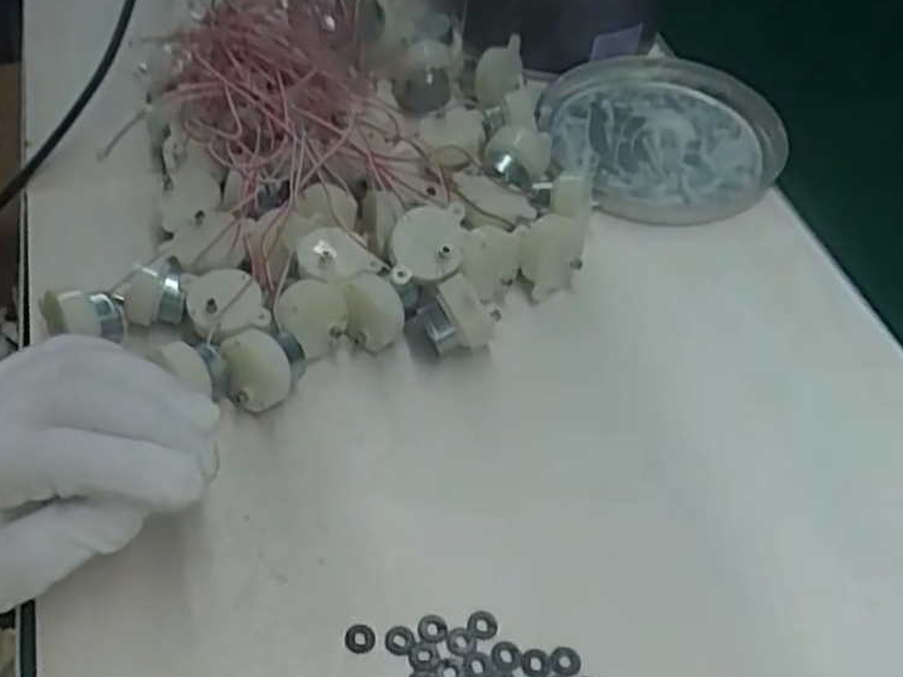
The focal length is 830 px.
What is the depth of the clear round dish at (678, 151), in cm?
45.5
